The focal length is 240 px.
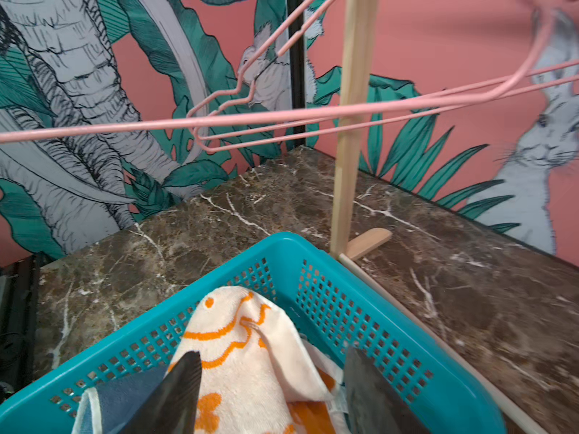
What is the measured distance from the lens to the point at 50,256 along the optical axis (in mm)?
493

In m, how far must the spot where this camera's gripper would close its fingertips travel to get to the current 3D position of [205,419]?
0.162

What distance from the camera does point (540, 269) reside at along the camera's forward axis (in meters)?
0.398

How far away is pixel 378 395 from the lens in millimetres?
70

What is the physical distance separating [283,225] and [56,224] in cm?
48.4

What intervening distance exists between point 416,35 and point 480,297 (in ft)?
1.392

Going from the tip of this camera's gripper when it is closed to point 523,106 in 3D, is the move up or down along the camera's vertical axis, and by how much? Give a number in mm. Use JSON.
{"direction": "up", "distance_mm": 208}

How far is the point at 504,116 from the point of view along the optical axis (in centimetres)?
42.1

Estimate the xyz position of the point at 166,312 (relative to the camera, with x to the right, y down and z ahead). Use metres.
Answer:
(-0.134, 0.097, 0.251)

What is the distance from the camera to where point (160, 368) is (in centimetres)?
25.4

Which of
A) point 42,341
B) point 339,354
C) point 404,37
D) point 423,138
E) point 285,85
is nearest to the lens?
point 339,354

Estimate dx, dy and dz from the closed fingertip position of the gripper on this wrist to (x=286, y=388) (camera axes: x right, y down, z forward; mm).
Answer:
(4, 110, 150)

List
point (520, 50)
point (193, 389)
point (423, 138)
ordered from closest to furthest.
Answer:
point (193, 389) → point (520, 50) → point (423, 138)

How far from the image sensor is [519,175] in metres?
0.438

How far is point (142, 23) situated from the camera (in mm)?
438

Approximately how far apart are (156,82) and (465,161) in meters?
0.626

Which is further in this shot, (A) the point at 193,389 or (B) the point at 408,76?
(B) the point at 408,76

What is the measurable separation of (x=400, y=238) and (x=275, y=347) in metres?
0.303

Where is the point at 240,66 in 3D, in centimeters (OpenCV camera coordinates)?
(-12.2, -34.1, 59.1)

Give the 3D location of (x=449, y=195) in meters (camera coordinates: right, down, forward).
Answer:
(0.329, -0.041, 0.535)

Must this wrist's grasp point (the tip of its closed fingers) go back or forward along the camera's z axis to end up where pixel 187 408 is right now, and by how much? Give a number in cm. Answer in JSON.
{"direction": "back", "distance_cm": 1.8}

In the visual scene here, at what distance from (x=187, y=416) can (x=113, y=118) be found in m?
0.563

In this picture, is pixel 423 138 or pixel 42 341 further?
pixel 423 138

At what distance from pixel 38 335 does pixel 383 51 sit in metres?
0.775

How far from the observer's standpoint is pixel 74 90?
1.352 ft

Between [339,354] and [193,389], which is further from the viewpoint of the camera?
[339,354]

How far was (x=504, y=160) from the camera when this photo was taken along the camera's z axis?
44.3 cm
